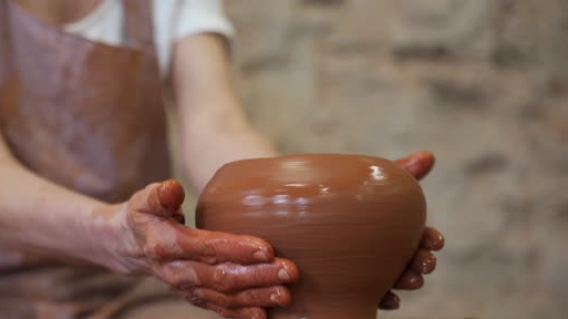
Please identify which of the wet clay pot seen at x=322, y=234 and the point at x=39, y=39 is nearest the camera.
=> wet clay pot seen at x=322, y=234
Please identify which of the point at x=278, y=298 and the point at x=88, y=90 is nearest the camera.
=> point at x=278, y=298
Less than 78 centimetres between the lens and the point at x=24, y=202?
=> No
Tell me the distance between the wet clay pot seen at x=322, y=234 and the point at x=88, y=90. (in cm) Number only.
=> 53.7
